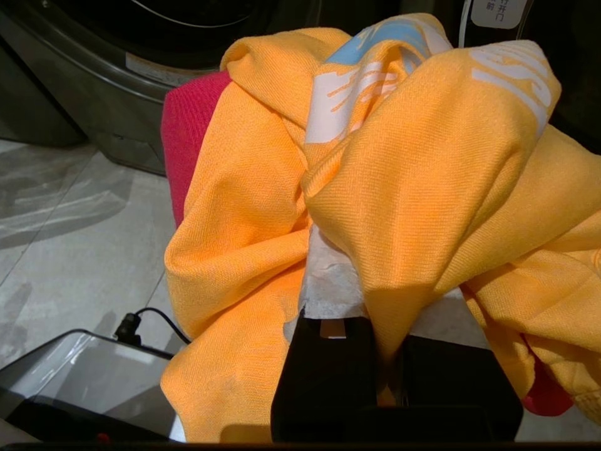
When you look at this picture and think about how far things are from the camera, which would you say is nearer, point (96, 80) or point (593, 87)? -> Point (593, 87).
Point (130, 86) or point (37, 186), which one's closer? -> Point (130, 86).
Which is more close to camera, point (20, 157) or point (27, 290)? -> Point (27, 290).
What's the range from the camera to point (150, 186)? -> 103.1 cm.
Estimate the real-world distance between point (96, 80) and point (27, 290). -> 49.2 cm.
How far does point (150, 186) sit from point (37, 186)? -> 28.7 cm.
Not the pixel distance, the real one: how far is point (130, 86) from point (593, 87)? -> 72.7 cm.
